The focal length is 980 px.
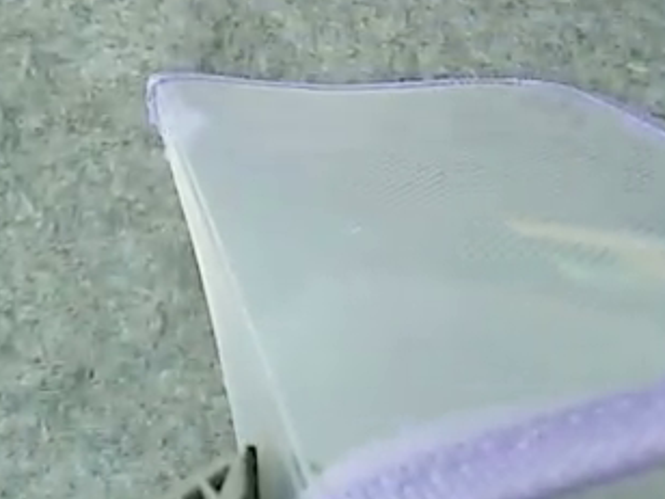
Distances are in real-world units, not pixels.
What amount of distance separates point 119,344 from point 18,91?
0.07 m

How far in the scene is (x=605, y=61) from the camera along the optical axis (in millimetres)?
267

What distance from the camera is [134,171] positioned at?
24.9 cm

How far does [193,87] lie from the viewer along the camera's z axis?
25.5cm

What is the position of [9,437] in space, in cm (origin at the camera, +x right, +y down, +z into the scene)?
(-7.5, 4.4, 22.7)

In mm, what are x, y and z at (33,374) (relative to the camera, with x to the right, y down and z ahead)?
(-71, 30, 232)

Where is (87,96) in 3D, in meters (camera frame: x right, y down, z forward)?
(-0.062, -0.039, 0.254)

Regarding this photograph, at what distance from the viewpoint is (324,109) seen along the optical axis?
0.25 metres

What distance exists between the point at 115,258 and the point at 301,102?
2.43 inches

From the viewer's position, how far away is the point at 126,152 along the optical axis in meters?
0.25

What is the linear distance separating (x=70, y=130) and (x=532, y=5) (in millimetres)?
126

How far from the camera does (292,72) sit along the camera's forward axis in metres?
0.26

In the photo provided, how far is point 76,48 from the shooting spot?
25.6 centimetres

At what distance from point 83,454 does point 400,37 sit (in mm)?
133

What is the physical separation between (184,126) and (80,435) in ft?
0.27

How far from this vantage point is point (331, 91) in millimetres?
258

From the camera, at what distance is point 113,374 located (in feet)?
0.76
